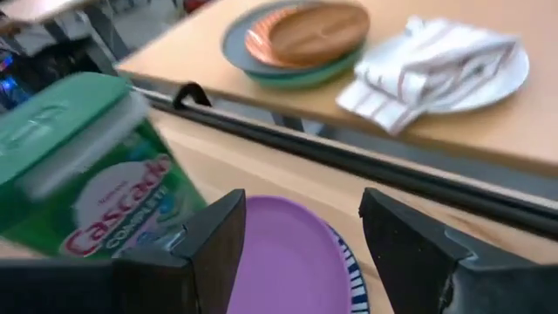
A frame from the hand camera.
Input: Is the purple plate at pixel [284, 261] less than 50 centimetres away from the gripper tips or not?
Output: yes
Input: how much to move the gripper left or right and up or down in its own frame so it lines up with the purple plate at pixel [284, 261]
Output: 0.4 centimetres to the left, 14.2 centimetres down
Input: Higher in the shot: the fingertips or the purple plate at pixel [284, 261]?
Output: the fingertips
